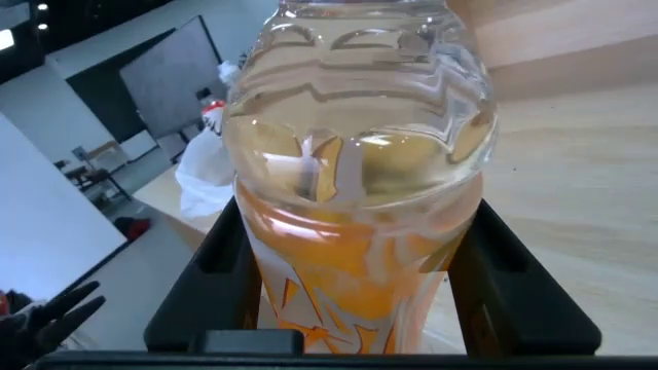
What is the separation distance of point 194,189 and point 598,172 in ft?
2.327

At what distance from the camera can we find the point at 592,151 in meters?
0.337

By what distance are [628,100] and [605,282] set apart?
0.248m

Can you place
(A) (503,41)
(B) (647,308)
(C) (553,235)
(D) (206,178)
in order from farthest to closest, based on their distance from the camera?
(D) (206,178) > (A) (503,41) > (C) (553,235) > (B) (647,308)

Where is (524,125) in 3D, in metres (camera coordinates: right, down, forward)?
(0.256, -0.074, 0.427)

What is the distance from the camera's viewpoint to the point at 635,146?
1.031 ft

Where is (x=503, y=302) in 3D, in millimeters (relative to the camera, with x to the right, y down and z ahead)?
(39, 26, 72)

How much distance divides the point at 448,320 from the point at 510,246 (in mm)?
217

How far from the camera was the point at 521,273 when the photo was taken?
0.079m

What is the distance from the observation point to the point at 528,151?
1.264 feet

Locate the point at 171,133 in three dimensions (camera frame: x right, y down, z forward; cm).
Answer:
(-66.5, -21.7, 144.2)

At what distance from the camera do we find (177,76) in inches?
48.83

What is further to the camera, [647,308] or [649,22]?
[649,22]

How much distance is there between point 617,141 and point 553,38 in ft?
0.870

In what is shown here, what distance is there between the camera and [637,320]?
0.211 meters

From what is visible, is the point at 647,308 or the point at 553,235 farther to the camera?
the point at 553,235

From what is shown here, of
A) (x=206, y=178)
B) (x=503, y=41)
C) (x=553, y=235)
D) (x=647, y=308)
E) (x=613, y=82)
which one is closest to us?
(x=647, y=308)

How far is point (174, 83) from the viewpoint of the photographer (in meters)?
1.273

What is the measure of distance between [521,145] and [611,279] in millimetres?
201

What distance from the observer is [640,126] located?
33.0cm

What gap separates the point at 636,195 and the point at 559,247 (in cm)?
7.8

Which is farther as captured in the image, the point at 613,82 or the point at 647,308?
the point at 613,82

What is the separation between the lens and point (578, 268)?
25.4 cm
